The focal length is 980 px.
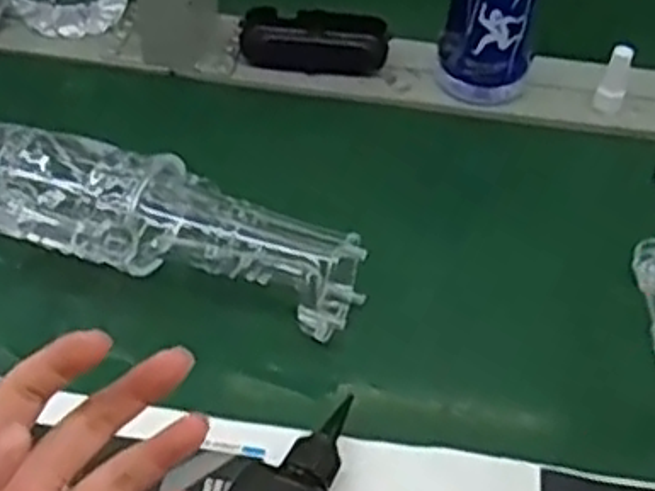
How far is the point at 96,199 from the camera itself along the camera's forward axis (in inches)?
21.15

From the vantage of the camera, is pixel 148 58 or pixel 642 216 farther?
pixel 148 58

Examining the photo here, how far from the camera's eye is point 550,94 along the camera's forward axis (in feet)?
2.376

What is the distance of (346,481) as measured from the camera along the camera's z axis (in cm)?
47.0

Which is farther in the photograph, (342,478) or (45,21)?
(45,21)

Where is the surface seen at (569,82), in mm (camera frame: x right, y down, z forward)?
(178, -121, 724)

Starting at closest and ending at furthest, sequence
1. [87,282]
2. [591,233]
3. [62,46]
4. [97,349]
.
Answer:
1. [97,349]
2. [87,282]
3. [591,233]
4. [62,46]

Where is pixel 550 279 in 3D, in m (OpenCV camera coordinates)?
(0.153, 0.023, 0.672)

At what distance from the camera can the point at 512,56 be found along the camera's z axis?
69.0cm

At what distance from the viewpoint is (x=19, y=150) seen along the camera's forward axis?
1.836 ft

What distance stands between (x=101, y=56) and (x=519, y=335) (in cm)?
37.0

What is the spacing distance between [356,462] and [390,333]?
0.230 m

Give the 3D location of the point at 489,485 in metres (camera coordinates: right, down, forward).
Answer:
(0.080, 0.119, 0.483)

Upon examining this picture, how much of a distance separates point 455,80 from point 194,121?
21.1cm

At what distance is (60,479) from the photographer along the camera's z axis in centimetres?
34.7

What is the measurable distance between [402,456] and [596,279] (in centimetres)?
23.5

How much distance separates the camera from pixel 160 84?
2.554 ft

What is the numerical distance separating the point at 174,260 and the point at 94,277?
0.164ft

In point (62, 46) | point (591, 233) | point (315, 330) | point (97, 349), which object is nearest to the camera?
point (97, 349)

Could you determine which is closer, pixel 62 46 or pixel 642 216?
pixel 642 216

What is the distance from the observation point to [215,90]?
775 mm

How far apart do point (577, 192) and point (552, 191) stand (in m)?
0.018

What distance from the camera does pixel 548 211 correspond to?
68.6cm
